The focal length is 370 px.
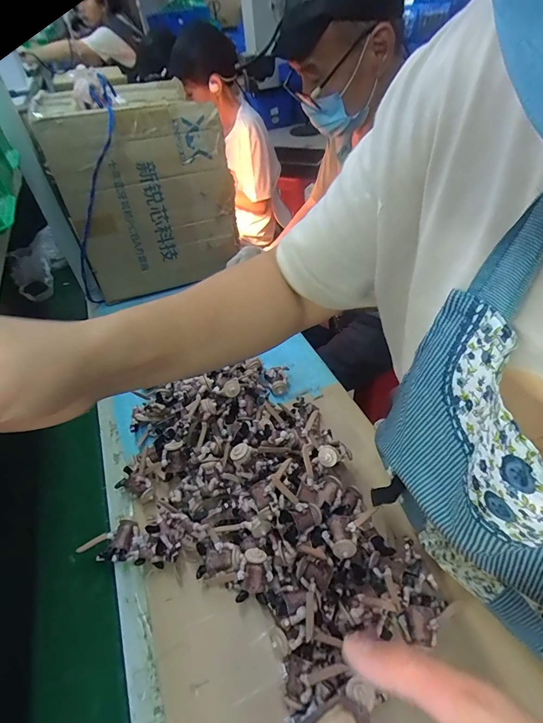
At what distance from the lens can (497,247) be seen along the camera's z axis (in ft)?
0.62

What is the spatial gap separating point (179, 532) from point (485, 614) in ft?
1.27

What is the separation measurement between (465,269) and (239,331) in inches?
6.53

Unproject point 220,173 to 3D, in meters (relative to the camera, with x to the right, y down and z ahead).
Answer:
(-0.120, -0.444, 0.875)

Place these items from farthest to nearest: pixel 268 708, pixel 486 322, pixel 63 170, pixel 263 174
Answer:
pixel 263 174, pixel 63 170, pixel 268 708, pixel 486 322

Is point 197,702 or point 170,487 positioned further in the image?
point 170,487

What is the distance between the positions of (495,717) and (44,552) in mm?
577

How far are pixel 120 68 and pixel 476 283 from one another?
2.20 metres

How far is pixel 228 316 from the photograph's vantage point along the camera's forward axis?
11.37 inches

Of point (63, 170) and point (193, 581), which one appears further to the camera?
point (63, 170)

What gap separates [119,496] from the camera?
585 millimetres

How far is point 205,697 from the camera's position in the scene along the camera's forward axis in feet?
1.33

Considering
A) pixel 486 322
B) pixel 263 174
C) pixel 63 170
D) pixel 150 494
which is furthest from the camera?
pixel 263 174

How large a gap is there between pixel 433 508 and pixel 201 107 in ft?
2.94

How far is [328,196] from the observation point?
0.955 ft

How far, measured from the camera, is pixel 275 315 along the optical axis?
32.6 cm

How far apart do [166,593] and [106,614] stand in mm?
78

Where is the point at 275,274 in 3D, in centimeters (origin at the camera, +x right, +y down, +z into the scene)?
(0.4, -7.4, 31.7)

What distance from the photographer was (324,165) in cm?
95.9

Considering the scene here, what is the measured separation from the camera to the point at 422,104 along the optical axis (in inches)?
8.33

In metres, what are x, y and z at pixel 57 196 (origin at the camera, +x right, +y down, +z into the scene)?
(-0.526, -0.406, 0.912)

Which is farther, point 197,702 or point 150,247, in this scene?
point 150,247

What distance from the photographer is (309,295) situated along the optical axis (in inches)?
12.58
